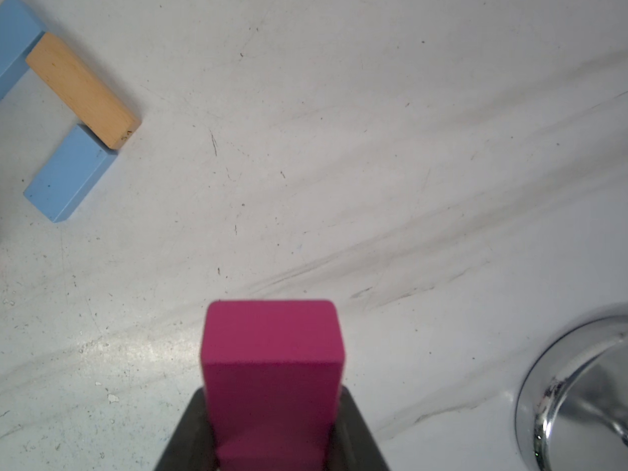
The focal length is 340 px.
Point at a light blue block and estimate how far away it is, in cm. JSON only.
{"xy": [82, 158], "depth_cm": 22.5}
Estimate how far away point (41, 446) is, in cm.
26.6
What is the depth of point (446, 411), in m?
0.262
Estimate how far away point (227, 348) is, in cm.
6.7
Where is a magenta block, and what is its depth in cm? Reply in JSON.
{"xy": [266, 426], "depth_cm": 7.4}
